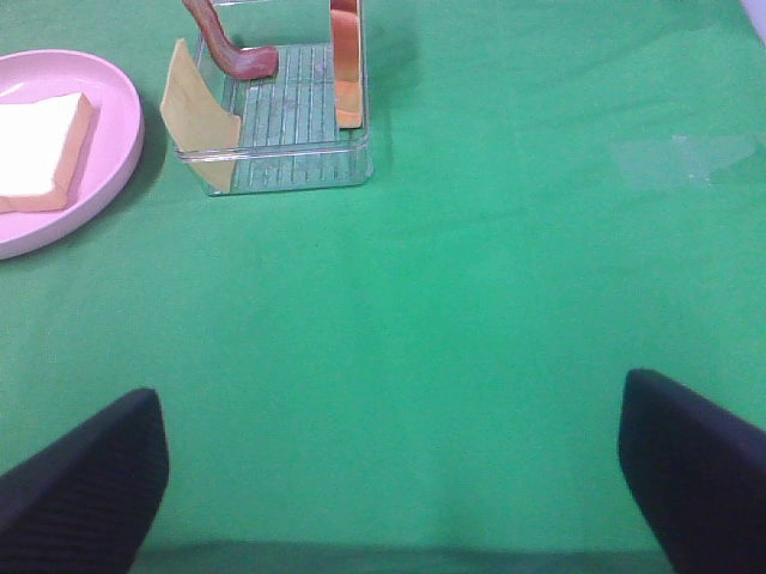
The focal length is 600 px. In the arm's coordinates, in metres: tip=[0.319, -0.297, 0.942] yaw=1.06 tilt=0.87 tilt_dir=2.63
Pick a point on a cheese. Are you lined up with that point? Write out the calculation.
Cheese: pixel (43, 132)
Where the gripper would land if lowered vertically: (374, 527)
Error right in the image ≈ -0.245 m
Error up in the image ≈ 0.274 m
Image right, in the arm's axes = (cos(yaw), sin(yaw)) = (cos(1.06), sin(1.06)) = (0.489, 0.872)
Image up, in the arm's axes = (-sin(yaw), cos(yaw)) = (-0.872, 0.489)
Move = error right × image right + error up × image up = -0.245 × (0.489, 0.872) + 0.274 × (-0.872, 0.489) = (-0.359, -0.080) m
Goal = tip + move = (0.319, -0.297) + (-0.359, -0.080) = (-0.040, -0.377) m
Distance to move = √((-0.359)² + (-0.080)²) = 0.368 m
Lined up (within 0.02 m)? 0.368 ≥ 0.02, so no
